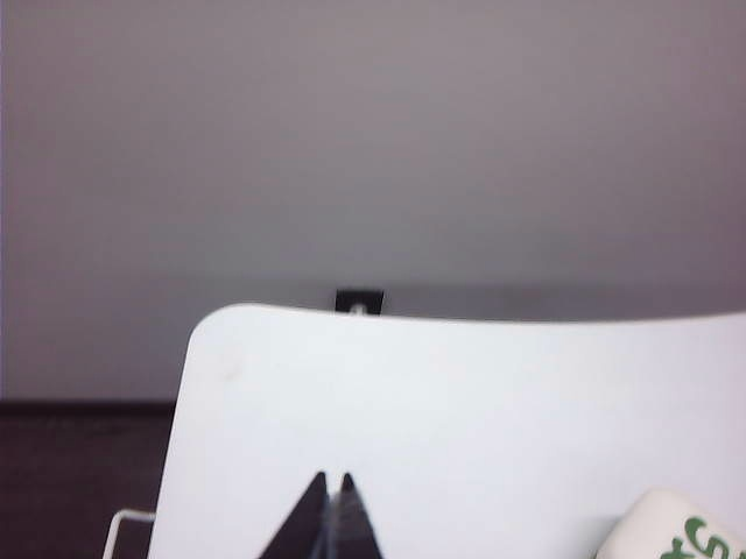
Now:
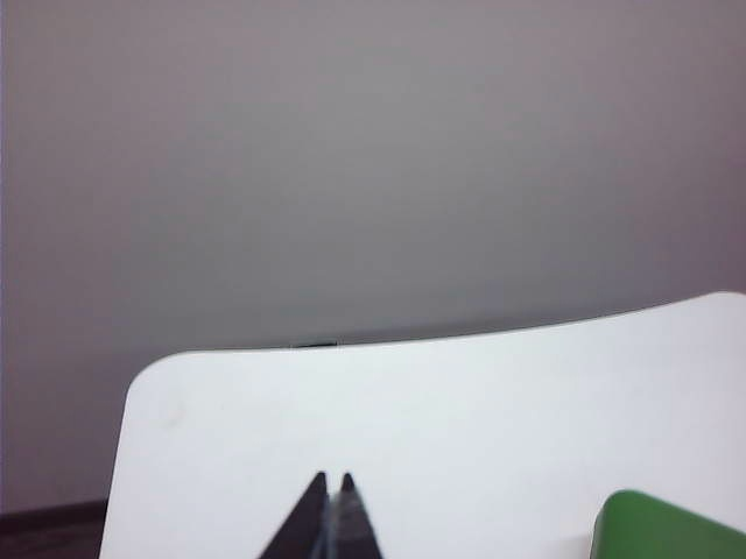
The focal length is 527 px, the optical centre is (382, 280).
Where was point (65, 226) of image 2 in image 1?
[133, 149]
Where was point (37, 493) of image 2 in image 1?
[91, 387]
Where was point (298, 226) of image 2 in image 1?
[360, 173]
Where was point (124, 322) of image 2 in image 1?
[181, 246]
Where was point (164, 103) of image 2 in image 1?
[239, 33]
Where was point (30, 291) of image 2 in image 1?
[96, 208]
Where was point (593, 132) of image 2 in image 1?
[690, 106]
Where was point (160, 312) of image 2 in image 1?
[216, 241]
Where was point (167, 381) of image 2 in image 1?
[224, 332]
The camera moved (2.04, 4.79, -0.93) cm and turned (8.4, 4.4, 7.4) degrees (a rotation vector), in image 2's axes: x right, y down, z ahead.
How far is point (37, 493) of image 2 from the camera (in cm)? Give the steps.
In image 1: (91, 387)
Lens distortion: small
Corrected for the turn = (91, 387) rotated by (-8.4, -4.4, -7.4) degrees = (43, 522)
Shift in y = 522 - 493 = 29 px
Pixels from centre = 522 - 280 = 242 px
Depth = (focal length * move down - pixels from centre * move ahead) / shift = (527 * 4.79 - 242 * (-0.93)) / 29 = (2524.33 - (-225.06)) / 29 = 2749.39 / 29 = 94.8 cm
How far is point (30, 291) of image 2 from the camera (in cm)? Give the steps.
In image 1: (96, 208)
Lens distortion: small
Corrected for the turn = (96, 208) rotated by (-8.4, -4.4, -7.4) degrees = (40, 326)
Shift in y = 326 - 291 = 35 px
Pixels from centre = 326 - 280 = 46 px
Depth = (focal length * move down - pixels from centre * move ahead) / shift = (527 * 4.79 - 46 * (-0.93)) / 35 = (2524.33 - (-42.78)) / 35 = 2567.11 / 35 = 73.3 cm
